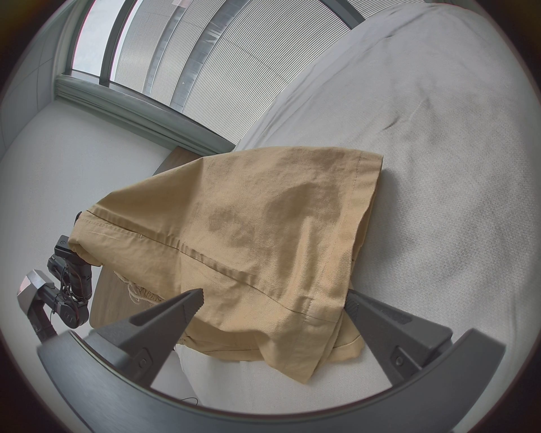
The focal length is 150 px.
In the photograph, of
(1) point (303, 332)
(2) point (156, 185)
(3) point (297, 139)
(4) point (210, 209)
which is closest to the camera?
(1) point (303, 332)

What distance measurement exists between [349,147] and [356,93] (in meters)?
0.130

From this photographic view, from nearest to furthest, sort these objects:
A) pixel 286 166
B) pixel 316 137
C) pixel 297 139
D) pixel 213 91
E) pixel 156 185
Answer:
1. pixel 286 166
2. pixel 156 185
3. pixel 316 137
4. pixel 297 139
5. pixel 213 91

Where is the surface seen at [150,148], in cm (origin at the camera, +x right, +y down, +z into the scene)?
(-112.3, -64.2, 104.3)

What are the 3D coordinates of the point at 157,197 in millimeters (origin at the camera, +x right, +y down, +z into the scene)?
(-171, -29, 186)

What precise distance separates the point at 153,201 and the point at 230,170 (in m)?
0.137

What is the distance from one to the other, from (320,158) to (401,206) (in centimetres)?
8.0

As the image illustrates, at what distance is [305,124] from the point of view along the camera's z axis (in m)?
0.278

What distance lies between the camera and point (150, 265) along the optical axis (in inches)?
6.30

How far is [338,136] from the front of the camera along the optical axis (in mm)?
181

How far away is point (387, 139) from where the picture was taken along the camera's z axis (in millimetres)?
117

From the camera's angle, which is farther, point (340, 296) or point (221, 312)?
point (221, 312)

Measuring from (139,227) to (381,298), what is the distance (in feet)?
0.969

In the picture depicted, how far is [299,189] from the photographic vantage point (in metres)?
0.115

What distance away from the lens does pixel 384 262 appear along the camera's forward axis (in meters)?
0.091

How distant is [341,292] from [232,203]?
0.116 metres

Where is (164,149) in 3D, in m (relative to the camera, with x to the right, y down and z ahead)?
(-1.019, -0.651, 1.146)

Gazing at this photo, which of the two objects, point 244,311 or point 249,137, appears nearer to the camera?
point 244,311

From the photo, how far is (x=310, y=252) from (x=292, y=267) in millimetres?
17

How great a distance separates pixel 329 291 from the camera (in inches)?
3.13

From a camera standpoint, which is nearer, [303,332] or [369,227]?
[303,332]

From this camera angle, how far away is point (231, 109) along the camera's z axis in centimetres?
102.4

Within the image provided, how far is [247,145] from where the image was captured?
0.678m
